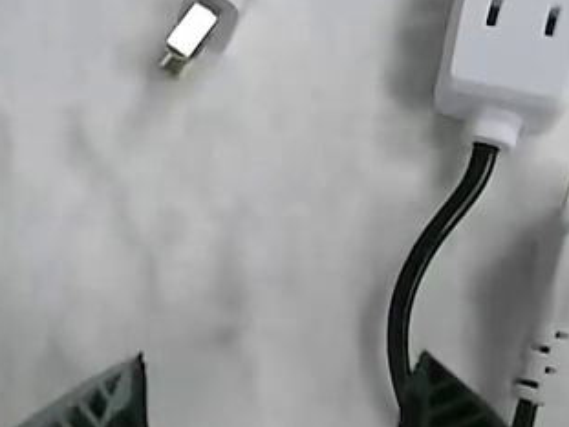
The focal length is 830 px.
Q: What's the depth of the spot at x=260, y=66 in this frame (centimeters)? Roughly is fine.
A: 18 cm
Q: What's the depth of the spot at x=518, y=308 in this frame (centimeters)? Roughly is fine.
A: 16 cm
Q: What's the depth of the spot at x=81, y=261 in this frame (centimeters)? Roughly is fine.
A: 17 cm
Q: What's the depth of the spot at x=544, y=383 in this frame (centimeters)? Roughly is fine.
A: 15 cm
